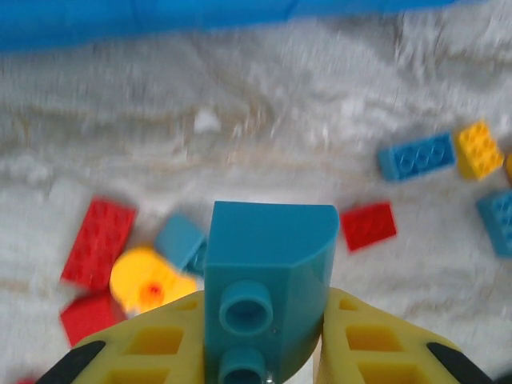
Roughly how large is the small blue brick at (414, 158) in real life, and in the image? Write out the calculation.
Real span ≈ 6.8 cm
Opposite edges: (380, 168), (453, 148)
Span in pixels = √((453 - 380)² + (168 - 148)²) = 76 px
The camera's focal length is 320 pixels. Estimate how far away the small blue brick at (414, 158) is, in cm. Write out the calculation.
Depth = focal length × real span / span in pixels = 320 × 6.8 / 76 = 28.6 cm
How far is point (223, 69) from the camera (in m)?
0.261
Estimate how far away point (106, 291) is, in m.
0.227
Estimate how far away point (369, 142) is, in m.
0.289
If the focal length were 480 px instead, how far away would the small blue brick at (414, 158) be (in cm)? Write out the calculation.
Depth = focal length × real span / span in pixels = 480 × 6.8 / 76 = 42.9 cm
